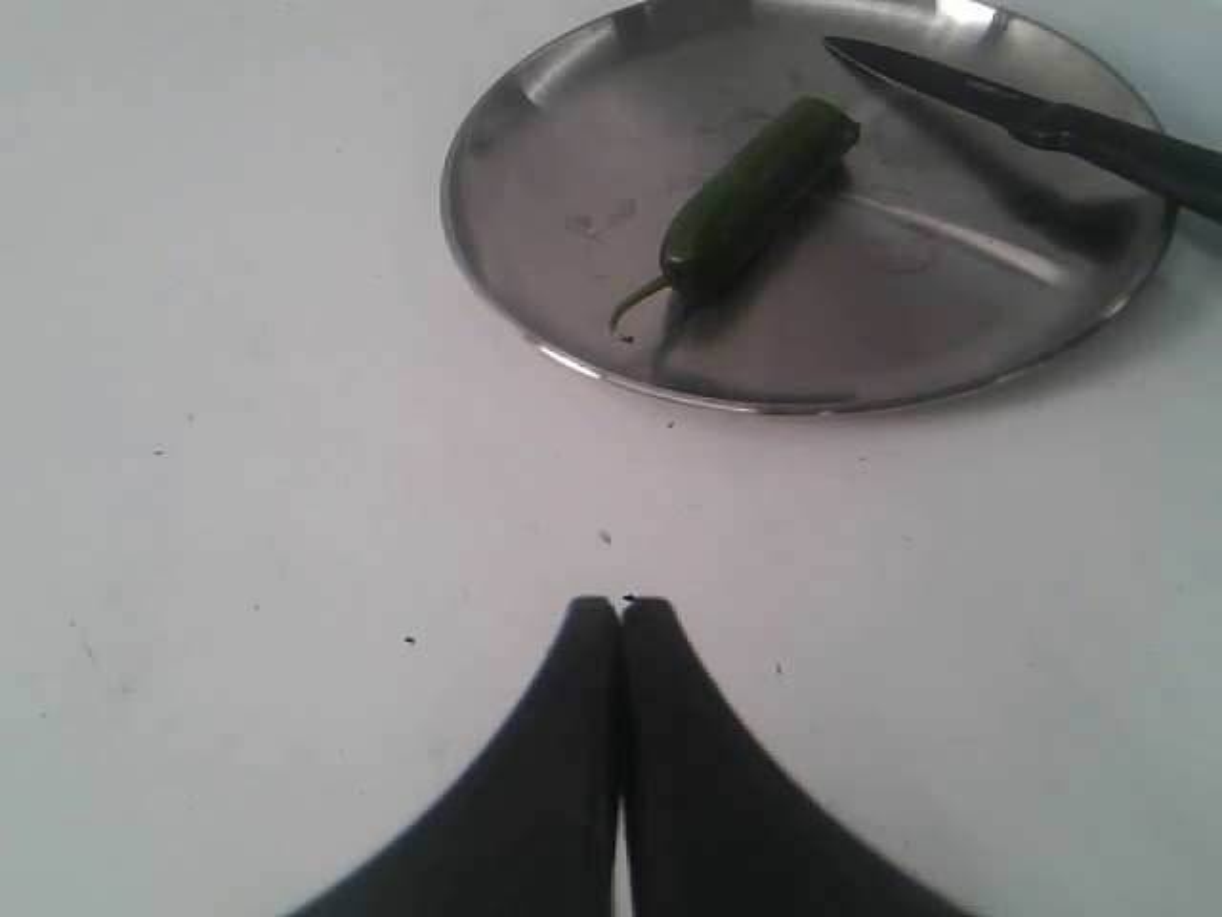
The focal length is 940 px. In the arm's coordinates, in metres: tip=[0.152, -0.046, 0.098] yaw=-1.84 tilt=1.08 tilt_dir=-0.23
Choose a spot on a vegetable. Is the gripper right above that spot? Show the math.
Vegetable: at (749, 191)
Where the gripper would land: (653, 904)
Error right in the picture ≈ 0.040 m
Error up in the picture ≈ 0.220 m
Picture right, in the arm's axes = (cos(yaw), sin(yaw)) = (cos(-1.84), sin(-1.84)) = (-0.266, -0.964)
Picture up, in the arm's axes = (-sin(yaw), cos(yaw)) = (0.964, -0.266)
Move = error right * picture right + error up * picture up = 0.040 * (-0.266, -0.964) + 0.220 * (0.964, -0.266) = (0.201, -0.097) m
Goal = tip + move = (0.152, -0.046) + (0.201, -0.097) = (0.353, -0.143) m
Distance to move = sqrt(0.201^2 + (-0.097)^2) = 0.223 m
Lined up (within 0.02 m)? 0.223 >= 0.02, so no
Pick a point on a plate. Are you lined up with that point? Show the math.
Plate: at (554, 191)
Where the gripper would land: (653, 904)
Error right in the picture ≈ -0.032 m
Error up in the picture ≈ 0.260 m
Picture right, in the arm's axes = (cos(yaw), sin(yaw)) = (cos(-1.84), sin(-1.84)) = (-0.266, -0.964)
Picture up, in the arm's axes = (-sin(yaw), cos(yaw)) = (0.964, -0.266)
Move = error right * picture right + error up * picture up = -0.032 * (-0.266, -0.964) + 0.260 * (0.964, -0.266) = (0.259, -0.038) m
Goal = tip + move = (0.152, -0.046) + (0.259, -0.038) = (0.411, -0.084) m
Distance to move = sqrt(0.259^2 + (-0.038)^2) = 0.262 m
Lined up (within 0.02 m)? 0.262 >= 0.02, so no
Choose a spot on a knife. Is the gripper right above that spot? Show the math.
Knife: at (1032, 117)
Where the gripper would land: (653, 904)
Error right in the picture ≈ 0.145 m
Error up in the picture ≈ 0.255 m
Picture right, in the arm's axes = (cos(yaw), sin(yaw)) = (cos(-1.84), sin(-1.84)) = (-0.266, -0.964)
Picture up, in the arm's axes = (-sin(yaw), cos(yaw)) = (0.964, -0.266)
Move = error right * picture right + error up * picture up = 0.145 * (-0.266, -0.964) + 0.255 * (0.964, -0.266) = (0.207, -0.208) m
Goal = tip + move = (0.152, -0.046) + (0.207, -0.208) = (0.359, -0.254) m
Distance to move = sqrt(0.207^2 + (-0.208)^2) = 0.293 m
Lined up (within 0.02 m)? 0.293 >= 0.02, so no
